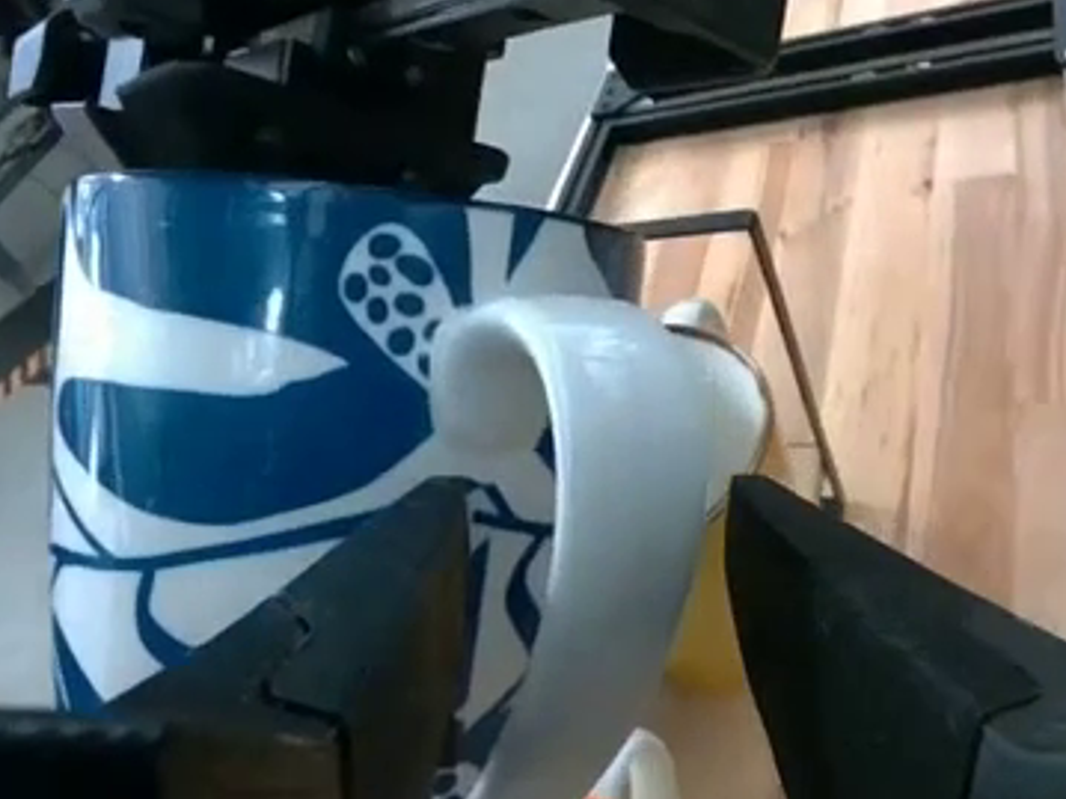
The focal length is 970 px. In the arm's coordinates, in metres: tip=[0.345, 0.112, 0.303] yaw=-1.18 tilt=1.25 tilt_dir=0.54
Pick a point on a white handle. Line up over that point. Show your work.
White handle: pixel (583, 452)
Where the gripper would land: (605, 521)
Offset right in the picture ≈ 0.004 m
Offset up in the picture ≈ -0.006 m, ignoring height (the point only appears above the landing spot because of the viewpoint)
Picture right, in the arm's axes = (cos(yaw), sin(yaw)) = (cos(-1.18), sin(-1.18)) = (0.381, -0.925)
Picture up, in the arm's axes = (-sin(yaw), cos(yaw)) = (0.925, 0.381)
Move = offset right * picture right + offset up * picture up = 0.004 * (0.381, -0.925) + (-0.006) * (0.925, 0.381) = (-0.004, -0.006) m
New position = tip + move = (0.345, 0.112) + (-0.004, -0.006) = (0.341, 0.106) m
Length of the move = sqrt((-0.004)^2 + (-0.006)^2) = 0.007 m
Lined up before moving (within 0.02 m)? 0.007 < 0.02, so yes
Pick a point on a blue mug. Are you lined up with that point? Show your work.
Blue mug: pixel (259, 464)
Where the gripper would land: (605, 521)
Offset right in the picture ≈ -0.030 m
Offset up in the picture ≈ 0.000 m
Picture right, in the arm's axes = (cos(yaw), sin(yaw)) = (cos(-1.18), sin(-1.18)) = (0.381, -0.925)
Picture up, in the arm's axes = (-sin(yaw), cos(yaw)) = (0.925, 0.381)
Move = offset right * picture right + offset up * picture up = -0.030 * (0.381, -0.925) + 0.000 * (0.925, 0.381) = (-0.011, 0.028) m
New position = tip + move = (0.345, 0.112) + (-0.011, 0.028) = (0.334, 0.140) m
Length of the move = sqrt((-0.011)^2 + 0.028^2) = 0.030 m
Lined up (within 0.02 m)? 0.030 >= 0.02, so no
